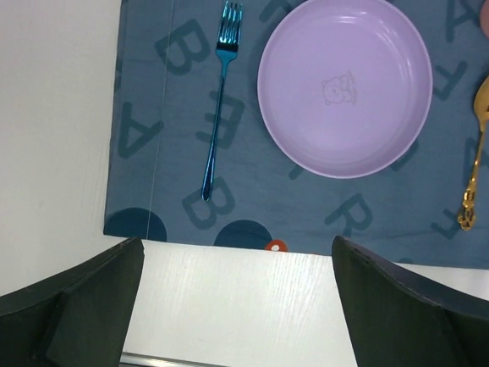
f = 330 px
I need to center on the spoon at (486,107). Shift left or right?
right
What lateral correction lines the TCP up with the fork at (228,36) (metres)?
left: 0.010 m
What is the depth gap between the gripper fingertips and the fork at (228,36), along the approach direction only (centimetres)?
29.3 cm
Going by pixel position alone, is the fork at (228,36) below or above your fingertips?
above
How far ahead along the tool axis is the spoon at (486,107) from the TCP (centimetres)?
26.5 cm
